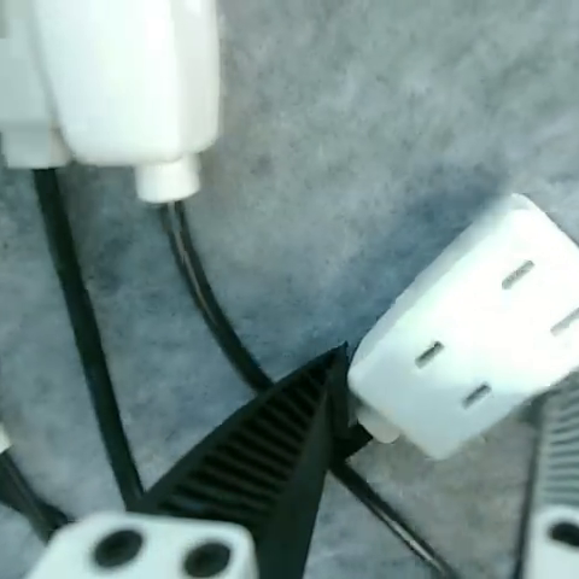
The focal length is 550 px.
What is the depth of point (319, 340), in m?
0.117
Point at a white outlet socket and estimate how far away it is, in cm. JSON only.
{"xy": [491, 326], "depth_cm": 9.6}
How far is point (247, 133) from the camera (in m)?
0.102
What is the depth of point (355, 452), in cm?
12.2
